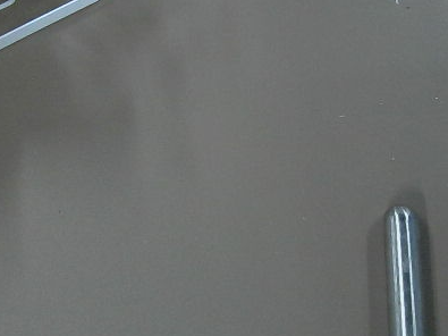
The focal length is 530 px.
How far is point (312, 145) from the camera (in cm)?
38.6
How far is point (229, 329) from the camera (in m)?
0.356
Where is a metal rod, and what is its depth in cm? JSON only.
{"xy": [402, 223], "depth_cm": 36.5}
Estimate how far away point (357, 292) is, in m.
0.366
